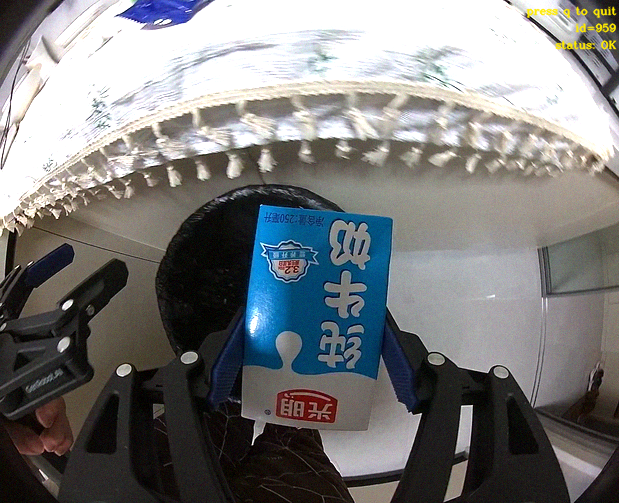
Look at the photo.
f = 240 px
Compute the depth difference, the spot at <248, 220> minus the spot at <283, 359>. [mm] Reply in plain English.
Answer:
The gap is 239 mm.
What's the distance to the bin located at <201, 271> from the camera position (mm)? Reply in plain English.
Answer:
Its depth is about 329 mm.
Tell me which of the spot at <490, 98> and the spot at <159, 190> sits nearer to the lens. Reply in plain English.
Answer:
Closer: the spot at <490, 98>
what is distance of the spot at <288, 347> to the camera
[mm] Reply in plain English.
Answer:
About 99 mm.
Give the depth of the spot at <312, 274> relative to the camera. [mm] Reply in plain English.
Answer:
104 mm from the camera.
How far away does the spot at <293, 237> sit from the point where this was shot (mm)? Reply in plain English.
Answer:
Roughly 106 mm.
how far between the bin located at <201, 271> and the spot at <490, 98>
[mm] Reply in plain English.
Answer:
It's about 384 mm.
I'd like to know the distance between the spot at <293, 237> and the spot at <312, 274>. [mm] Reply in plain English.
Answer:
Approximately 18 mm.
